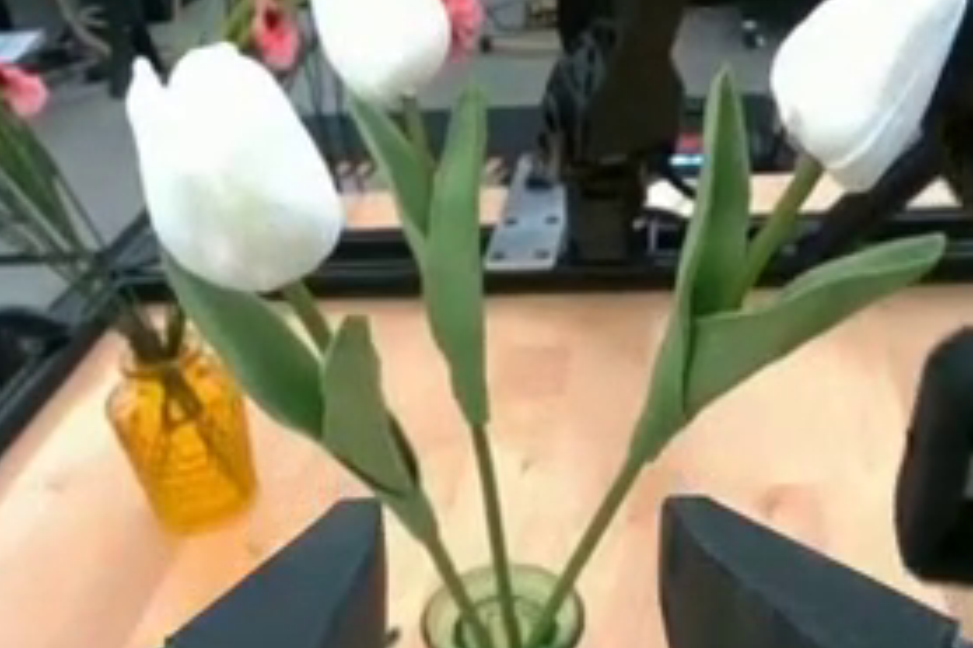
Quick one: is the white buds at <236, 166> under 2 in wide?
Yes
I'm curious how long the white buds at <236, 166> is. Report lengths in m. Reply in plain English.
The true length of the white buds at <236, 166>, not its pixel size, is 0.046 m.
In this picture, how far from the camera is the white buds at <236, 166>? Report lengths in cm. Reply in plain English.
The z-distance from the camera to the white buds at <236, 166> is 20.1 cm.
